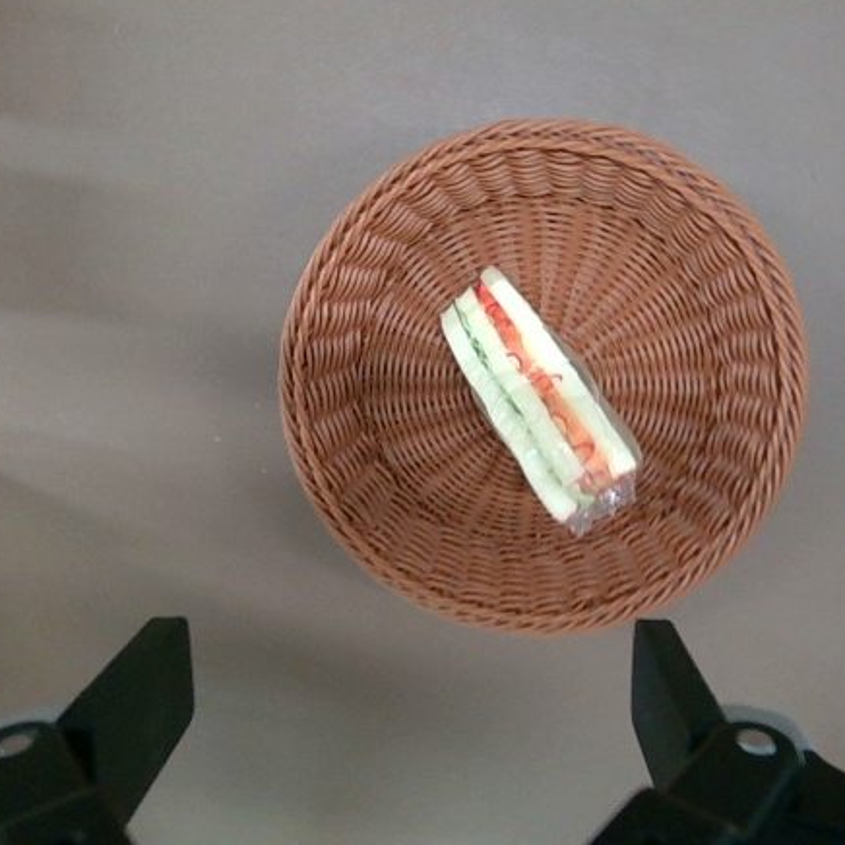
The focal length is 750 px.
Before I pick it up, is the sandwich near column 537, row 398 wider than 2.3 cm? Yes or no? Yes
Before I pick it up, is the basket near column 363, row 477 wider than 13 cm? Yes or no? Yes
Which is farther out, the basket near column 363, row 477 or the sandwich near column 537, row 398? The basket
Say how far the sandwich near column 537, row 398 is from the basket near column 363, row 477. Around 140 mm
